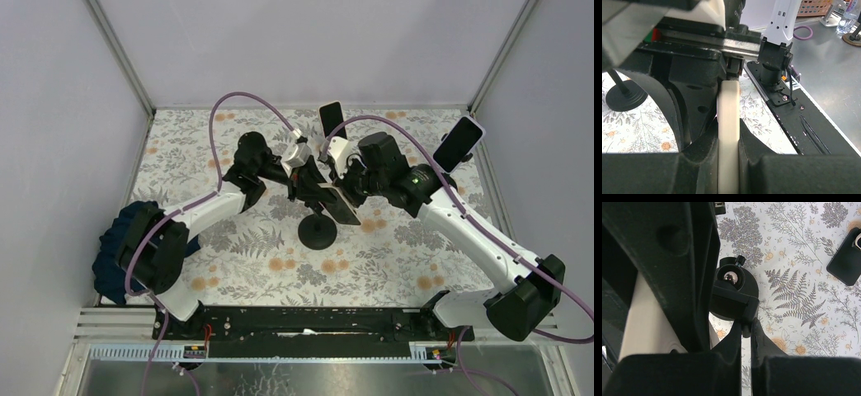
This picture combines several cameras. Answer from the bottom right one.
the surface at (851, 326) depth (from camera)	0.358 metres
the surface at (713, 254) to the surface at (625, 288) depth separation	0.042 metres
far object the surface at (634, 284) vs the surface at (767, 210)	the surface at (767, 210)
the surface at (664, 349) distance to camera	0.066 metres
